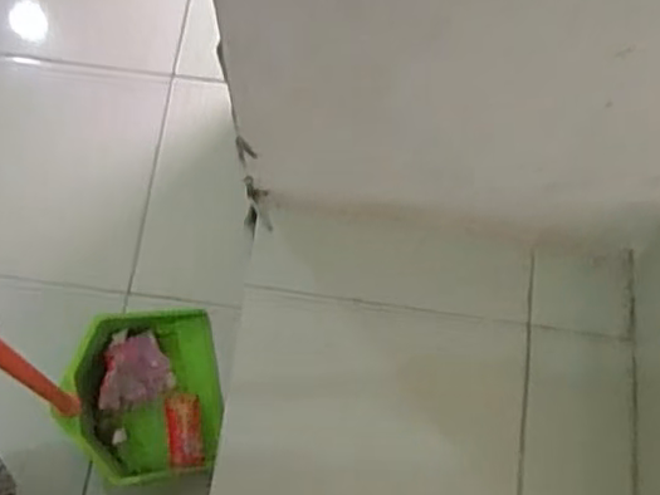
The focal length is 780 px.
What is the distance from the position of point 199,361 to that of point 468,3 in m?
0.74

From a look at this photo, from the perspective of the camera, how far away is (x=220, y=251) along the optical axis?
142.4 cm

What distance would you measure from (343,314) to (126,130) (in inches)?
24.40

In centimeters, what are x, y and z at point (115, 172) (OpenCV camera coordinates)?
(-40.3, -14.0, 145.1)

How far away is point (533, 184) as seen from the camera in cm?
95.3

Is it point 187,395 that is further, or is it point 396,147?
point 187,395

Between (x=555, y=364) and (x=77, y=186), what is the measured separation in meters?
0.92

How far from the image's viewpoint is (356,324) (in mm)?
1080

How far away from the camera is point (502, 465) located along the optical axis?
1.03 metres

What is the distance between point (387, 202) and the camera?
106.5 cm

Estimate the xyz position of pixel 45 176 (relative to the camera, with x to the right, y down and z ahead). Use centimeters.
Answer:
(-53.5, -13.4, 145.6)

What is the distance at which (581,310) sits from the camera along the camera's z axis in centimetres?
108.6

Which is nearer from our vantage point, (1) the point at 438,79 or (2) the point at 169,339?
(1) the point at 438,79

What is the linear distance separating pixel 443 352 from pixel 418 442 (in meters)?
0.13

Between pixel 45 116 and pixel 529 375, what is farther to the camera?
pixel 45 116

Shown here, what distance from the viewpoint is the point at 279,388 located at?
106.8 centimetres

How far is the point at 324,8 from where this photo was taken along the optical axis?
2.209 feet

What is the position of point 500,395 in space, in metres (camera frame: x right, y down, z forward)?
(0.231, 0.200, 1.055)

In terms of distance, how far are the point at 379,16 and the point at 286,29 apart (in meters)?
0.09

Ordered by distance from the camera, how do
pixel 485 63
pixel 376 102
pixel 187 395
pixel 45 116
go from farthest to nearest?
pixel 45 116
pixel 187 395
pixel 376 102
pixel 485 63

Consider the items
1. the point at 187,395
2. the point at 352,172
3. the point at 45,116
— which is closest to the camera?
the point at 352,172

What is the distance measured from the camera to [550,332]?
1.08 meters

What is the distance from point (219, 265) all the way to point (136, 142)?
0.28 m
